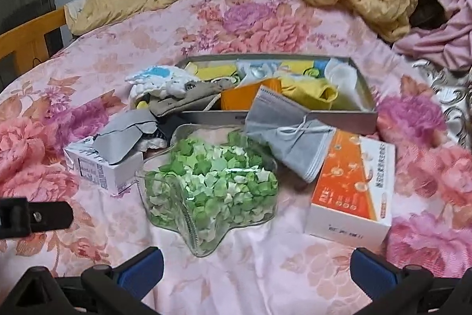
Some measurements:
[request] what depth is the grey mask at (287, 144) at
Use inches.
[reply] 11.4
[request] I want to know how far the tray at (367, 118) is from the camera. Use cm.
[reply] 36.5
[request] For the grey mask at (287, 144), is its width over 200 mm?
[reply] no
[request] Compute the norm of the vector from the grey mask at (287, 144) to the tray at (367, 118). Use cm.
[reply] 14.6
